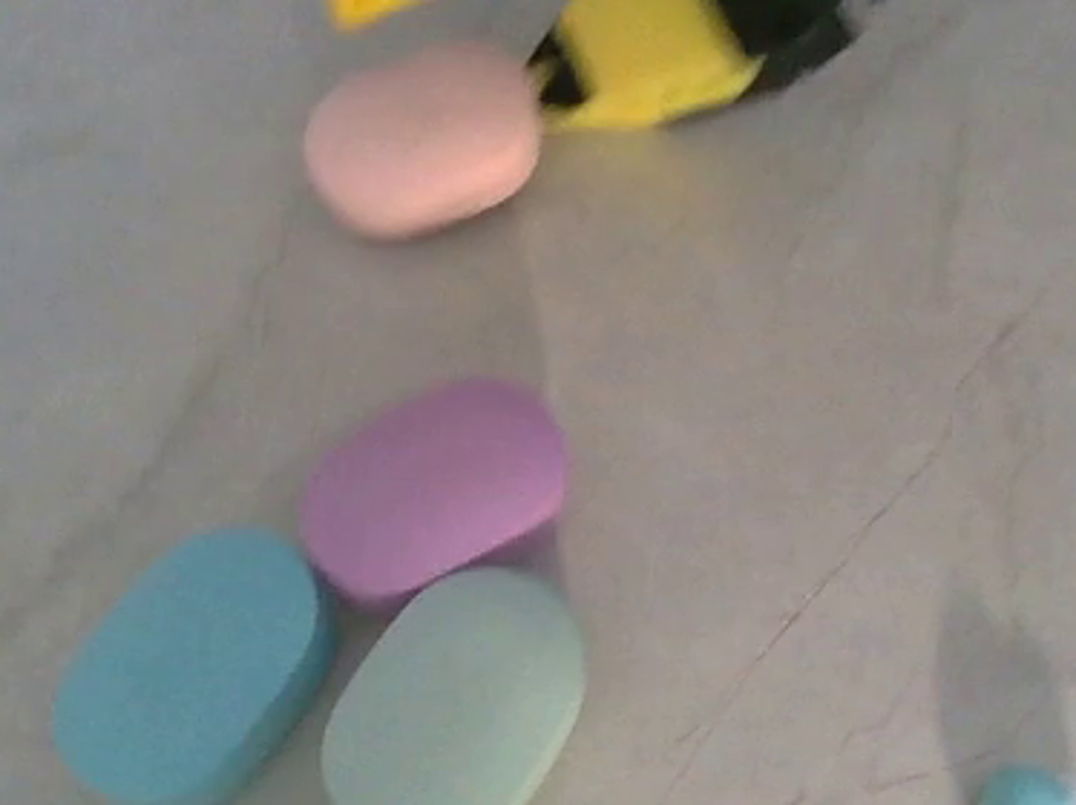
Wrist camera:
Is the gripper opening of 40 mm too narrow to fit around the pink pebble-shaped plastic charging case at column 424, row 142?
Yes.
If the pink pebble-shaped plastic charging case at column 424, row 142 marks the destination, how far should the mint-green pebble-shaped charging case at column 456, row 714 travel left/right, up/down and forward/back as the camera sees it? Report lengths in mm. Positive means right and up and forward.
-15, 128, 64
